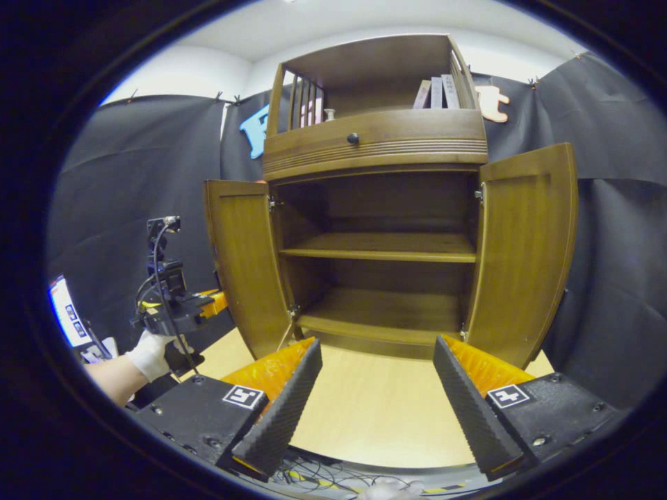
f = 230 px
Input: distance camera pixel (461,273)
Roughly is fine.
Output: approximately 30 inches
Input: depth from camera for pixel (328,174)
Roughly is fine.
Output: approximately 20 inches
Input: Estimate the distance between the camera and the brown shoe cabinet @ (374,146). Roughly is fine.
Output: approximately 17 inches
